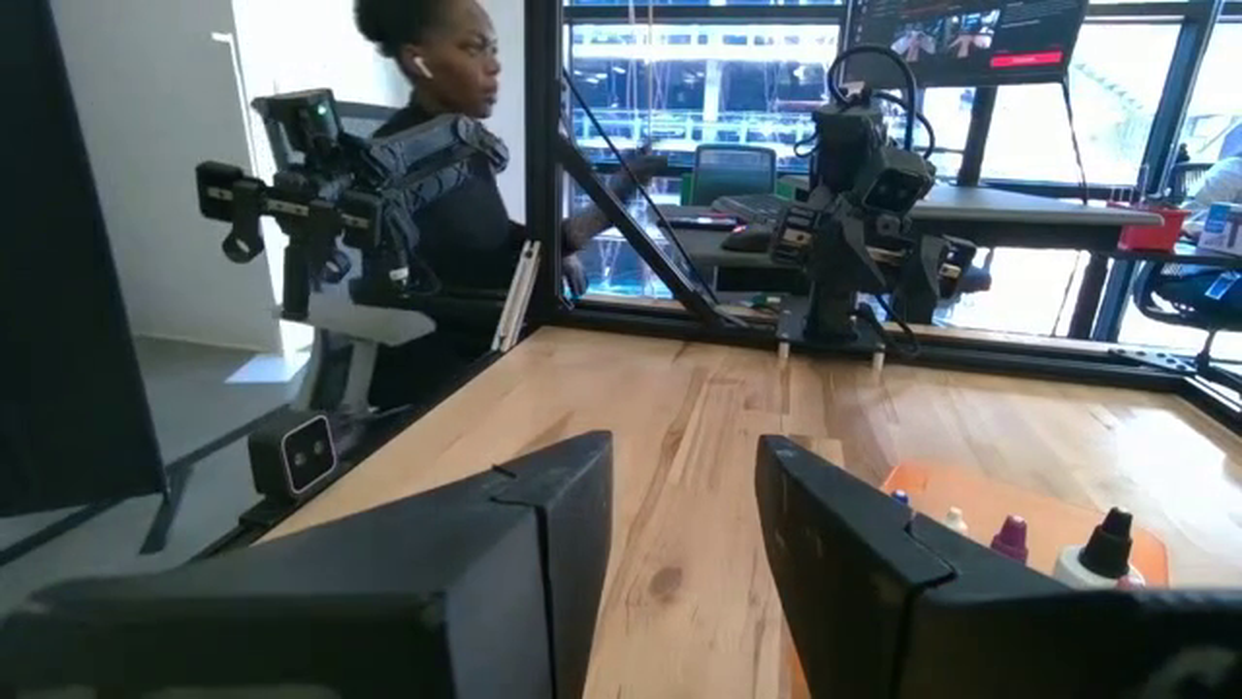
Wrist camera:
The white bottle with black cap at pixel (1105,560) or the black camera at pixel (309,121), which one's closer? Pretty sure it's the white bottle with black cap.
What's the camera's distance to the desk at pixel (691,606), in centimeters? About 33.9cm.
